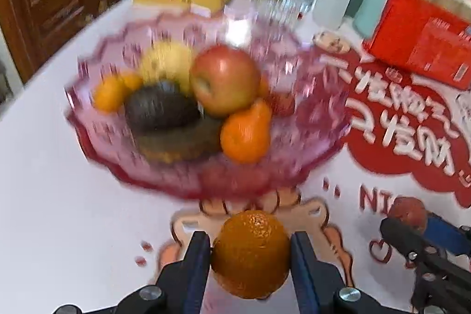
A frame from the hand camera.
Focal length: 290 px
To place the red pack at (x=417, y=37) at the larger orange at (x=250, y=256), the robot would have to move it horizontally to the left in the image.
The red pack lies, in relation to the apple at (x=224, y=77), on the right side of it in the image.
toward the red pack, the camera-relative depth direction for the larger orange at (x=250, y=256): farther
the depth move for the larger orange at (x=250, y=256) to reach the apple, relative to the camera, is farther
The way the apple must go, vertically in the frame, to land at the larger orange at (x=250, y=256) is down.
